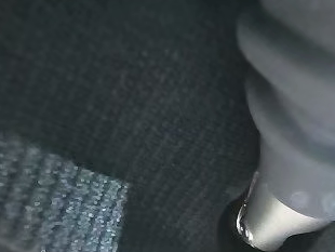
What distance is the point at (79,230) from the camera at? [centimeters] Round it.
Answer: 6 cm.
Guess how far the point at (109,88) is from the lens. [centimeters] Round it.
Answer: 6 cm.
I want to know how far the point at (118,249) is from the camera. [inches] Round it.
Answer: 3 in.
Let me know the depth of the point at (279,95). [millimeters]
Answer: 61 mm.
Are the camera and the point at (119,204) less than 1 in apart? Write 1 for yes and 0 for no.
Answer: 0
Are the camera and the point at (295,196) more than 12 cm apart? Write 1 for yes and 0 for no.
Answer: 0
